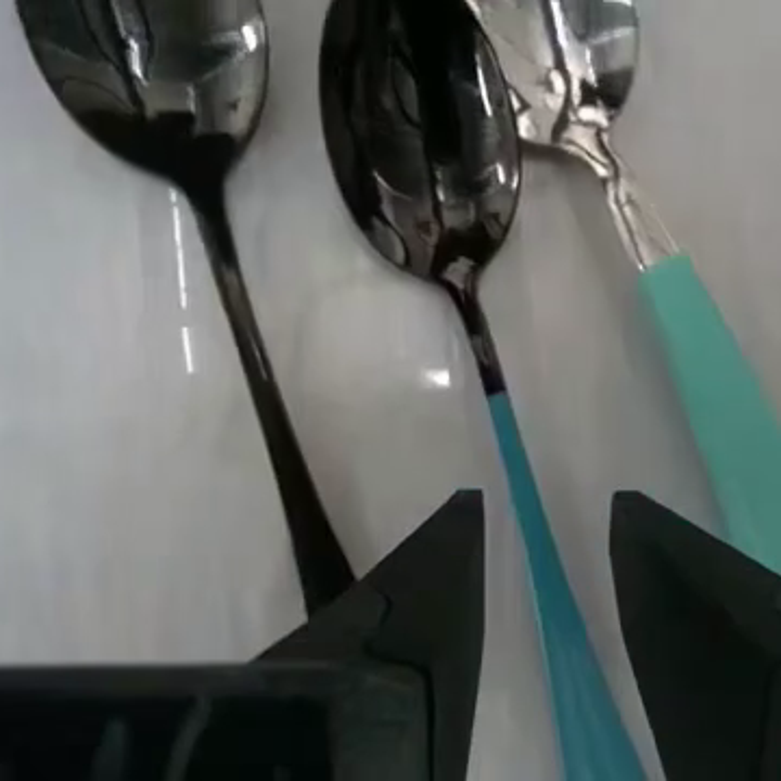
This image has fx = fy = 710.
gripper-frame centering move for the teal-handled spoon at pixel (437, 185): left by 2cm, then up by 5cm
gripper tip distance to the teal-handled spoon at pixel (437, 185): 6cm
